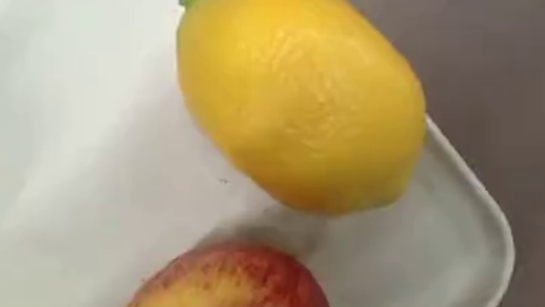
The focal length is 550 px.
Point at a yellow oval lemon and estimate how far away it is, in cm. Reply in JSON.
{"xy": [303, 91], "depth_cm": 14.7}
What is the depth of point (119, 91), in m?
0.21
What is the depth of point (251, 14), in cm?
14.8
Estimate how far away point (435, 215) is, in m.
0.21
